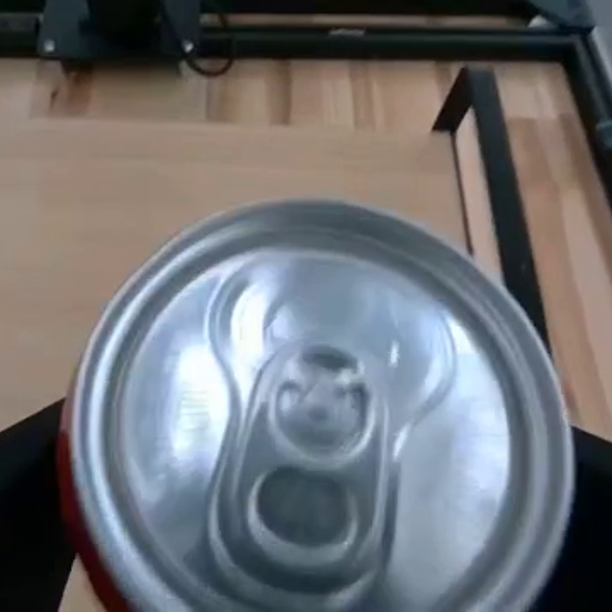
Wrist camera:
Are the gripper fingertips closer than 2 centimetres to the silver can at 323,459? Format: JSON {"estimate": false}
